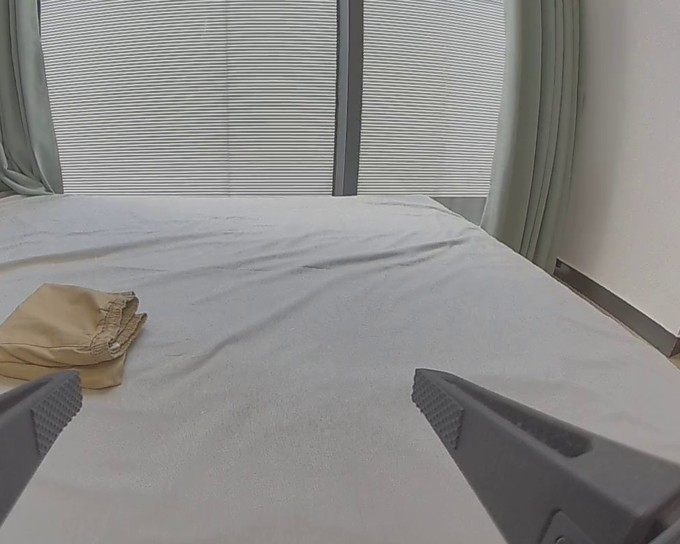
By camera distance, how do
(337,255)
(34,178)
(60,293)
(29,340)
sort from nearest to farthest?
(29,340) → (60,293) → (337,255) → (34,178)

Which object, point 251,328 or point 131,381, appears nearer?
point 131,381

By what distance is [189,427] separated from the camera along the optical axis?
0.424 metres

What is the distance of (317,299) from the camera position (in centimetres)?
74.2

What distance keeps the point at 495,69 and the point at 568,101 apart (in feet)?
1.177

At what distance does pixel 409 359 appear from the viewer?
1.964ft

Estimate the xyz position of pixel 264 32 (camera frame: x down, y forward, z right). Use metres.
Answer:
(-0.993, 1.256, -0.277)

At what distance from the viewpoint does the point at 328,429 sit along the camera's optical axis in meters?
0.459

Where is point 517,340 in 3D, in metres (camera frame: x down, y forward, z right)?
(0.132, 0.662, 0.329)

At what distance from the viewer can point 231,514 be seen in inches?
13.28

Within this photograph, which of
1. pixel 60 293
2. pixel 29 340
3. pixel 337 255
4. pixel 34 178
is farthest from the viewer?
pixel 34 178

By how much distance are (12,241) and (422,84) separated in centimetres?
164.9

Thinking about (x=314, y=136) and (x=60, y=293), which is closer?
(x=60, y=293)

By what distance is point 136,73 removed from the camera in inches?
46.08

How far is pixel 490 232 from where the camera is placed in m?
1.664

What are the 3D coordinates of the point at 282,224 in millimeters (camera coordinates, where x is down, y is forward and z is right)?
(-149, 1126, -179)

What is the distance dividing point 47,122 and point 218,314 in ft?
4.141

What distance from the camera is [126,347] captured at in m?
0.507

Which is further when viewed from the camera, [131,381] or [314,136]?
[314,136]

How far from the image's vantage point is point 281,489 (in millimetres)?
375

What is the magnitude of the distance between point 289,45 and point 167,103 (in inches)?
23.15

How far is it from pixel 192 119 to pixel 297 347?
1.189 meters

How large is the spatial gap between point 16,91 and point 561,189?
243.5 cm
